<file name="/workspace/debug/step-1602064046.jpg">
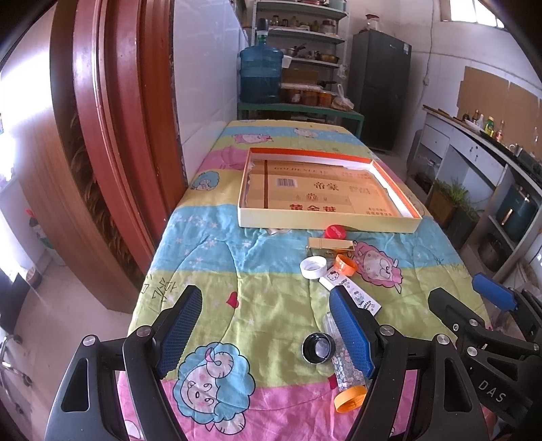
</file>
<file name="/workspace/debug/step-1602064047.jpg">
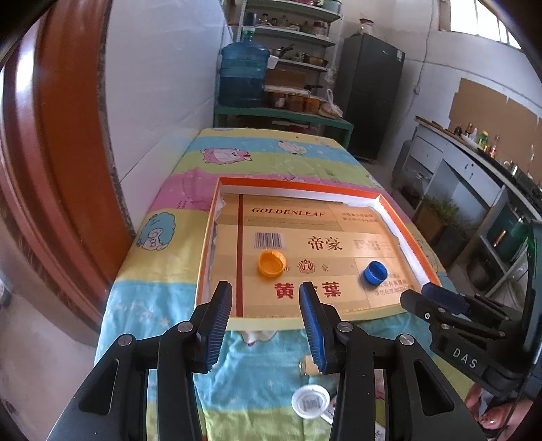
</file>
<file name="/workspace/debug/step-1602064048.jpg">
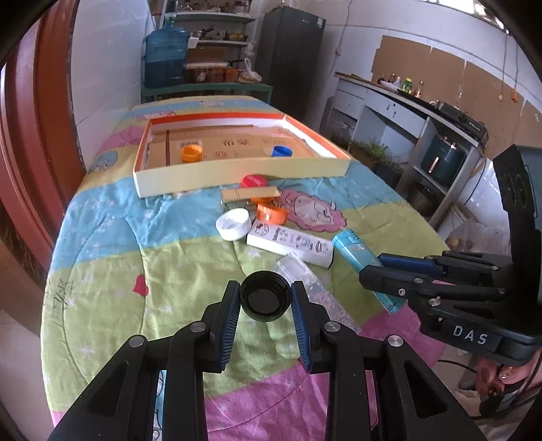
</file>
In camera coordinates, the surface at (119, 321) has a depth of one hundred twelve millimetres.
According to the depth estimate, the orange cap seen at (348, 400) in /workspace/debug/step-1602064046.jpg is one hundred sixteen millimetres from the camera.
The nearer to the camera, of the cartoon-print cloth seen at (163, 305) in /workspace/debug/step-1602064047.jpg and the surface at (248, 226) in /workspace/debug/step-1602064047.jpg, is the cartoon-print cloth seen at (163, 305) in /workspace/debug/step-1602064047.jpg.
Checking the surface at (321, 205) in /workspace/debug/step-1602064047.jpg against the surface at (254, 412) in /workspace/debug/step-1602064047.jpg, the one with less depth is the surface at (254, 412) in /workspace/debug/step-1602064047.jpg.
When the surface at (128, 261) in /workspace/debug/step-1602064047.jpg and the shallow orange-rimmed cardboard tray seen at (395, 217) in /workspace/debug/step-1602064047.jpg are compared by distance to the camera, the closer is the surface at (128, 261) in /workspace/debug/step-1602064047.jpg.
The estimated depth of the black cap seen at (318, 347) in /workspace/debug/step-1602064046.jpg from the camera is one hundred sixty-eight millimetres.
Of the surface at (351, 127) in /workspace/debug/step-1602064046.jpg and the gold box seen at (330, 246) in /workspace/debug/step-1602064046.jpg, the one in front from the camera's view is the gold box seen at (330, 246) in /workspace/debug/step-1602064046.jpg.
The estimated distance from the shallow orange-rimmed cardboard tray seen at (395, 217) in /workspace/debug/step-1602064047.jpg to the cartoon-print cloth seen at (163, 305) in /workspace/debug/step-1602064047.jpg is three hundred sixty-seven millimetres.
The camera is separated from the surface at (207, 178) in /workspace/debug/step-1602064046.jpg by three hundred ninety-two millimetres.
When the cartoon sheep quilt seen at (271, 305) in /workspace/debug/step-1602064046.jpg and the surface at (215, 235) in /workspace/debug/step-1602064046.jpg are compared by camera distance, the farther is the surface at (215, 235) in /workspace/debug/step-1602064046.jpg.
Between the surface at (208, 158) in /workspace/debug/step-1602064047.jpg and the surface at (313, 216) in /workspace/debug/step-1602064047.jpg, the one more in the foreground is the surface at (313, 216) in /workspace/debug/step-1602064047.jpg.
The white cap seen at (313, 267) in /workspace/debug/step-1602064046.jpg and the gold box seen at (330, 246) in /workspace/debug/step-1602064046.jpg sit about forty-one millimetres from each other.
